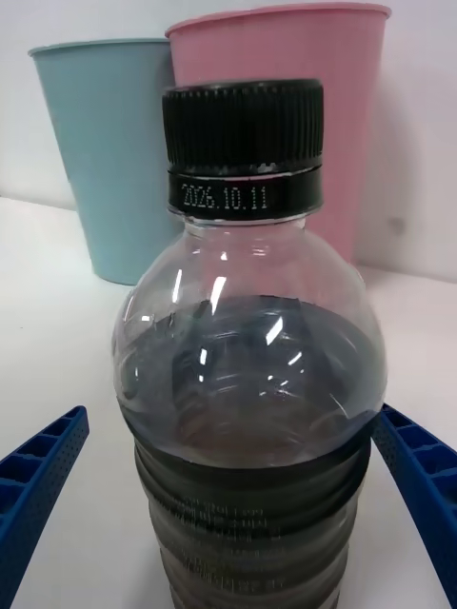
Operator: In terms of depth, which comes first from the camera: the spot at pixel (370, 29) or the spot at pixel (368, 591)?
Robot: The spot at pixel (368, 591) is nearer the lens.
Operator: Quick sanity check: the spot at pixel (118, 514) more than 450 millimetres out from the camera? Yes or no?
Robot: No.
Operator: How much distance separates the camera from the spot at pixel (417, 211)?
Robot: 371 millimetres, roughly.
